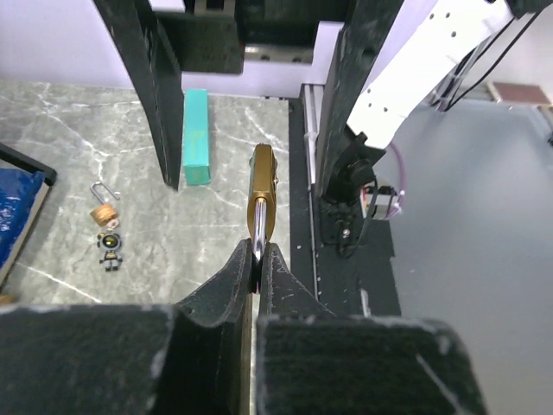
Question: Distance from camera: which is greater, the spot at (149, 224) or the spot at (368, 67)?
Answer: Farther: the spot at (149, 224)

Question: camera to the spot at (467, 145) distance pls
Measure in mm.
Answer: Looks like 671 millimetres.

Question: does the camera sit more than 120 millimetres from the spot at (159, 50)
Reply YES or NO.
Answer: YES

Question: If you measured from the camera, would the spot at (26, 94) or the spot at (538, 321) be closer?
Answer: I'd say the spot at (538, 321).

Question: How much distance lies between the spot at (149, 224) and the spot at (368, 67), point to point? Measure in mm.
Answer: About 436 millimetres, straight-line.

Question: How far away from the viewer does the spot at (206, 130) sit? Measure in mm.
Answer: About 568 millimetres from the camera.

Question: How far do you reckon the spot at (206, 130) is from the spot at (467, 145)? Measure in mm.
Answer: That's roughly 510 millimetres.

